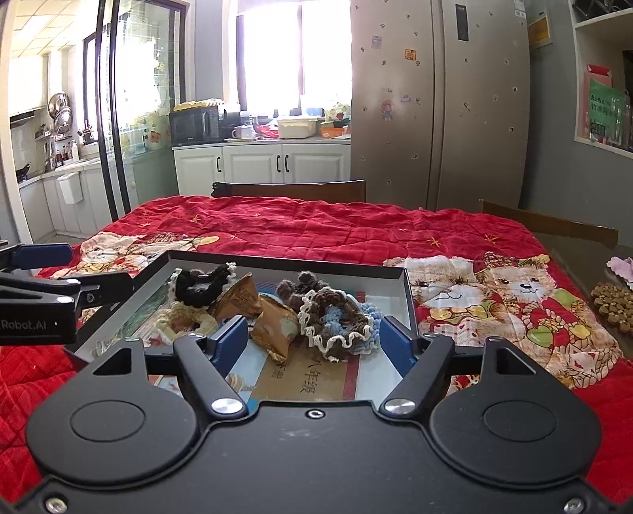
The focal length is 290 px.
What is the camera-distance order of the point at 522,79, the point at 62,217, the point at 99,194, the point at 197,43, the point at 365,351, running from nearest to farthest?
the point at 365,351, the point at 522,79, the point at 197,43, the point at 99,194, the point at 62,217

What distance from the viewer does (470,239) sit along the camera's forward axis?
1.553 feet

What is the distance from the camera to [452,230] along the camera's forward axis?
0.524 m

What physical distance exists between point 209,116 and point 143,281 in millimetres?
1853

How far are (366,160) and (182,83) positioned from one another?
5.916 ft

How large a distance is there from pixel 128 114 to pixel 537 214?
2.332m

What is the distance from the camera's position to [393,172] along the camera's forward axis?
136.7cm

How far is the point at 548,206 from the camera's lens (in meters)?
1.041

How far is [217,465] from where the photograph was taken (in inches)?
1.51

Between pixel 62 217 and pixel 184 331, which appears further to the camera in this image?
pixel 62 217

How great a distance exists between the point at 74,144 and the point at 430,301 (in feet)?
13.325

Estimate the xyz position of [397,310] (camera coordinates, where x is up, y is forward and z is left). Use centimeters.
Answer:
(-6.7, 31.0, -9.0)

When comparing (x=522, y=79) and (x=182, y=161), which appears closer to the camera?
(x=522, y=79)

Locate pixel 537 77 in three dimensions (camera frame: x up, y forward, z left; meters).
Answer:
(0.874, 0.982, -1.132)

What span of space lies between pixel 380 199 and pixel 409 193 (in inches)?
5.84

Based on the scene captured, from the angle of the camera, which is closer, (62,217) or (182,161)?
(182,161)

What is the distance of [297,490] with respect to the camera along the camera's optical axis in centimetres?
3.5

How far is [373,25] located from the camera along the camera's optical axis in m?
1.068

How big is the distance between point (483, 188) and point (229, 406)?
1528 mm

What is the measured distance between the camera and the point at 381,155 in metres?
1.348

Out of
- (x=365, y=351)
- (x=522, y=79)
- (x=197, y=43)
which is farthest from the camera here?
(x=197, y=43)

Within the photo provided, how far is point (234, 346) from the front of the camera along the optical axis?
0.354 ft

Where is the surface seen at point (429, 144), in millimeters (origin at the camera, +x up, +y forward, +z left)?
(499, 1265, -546)
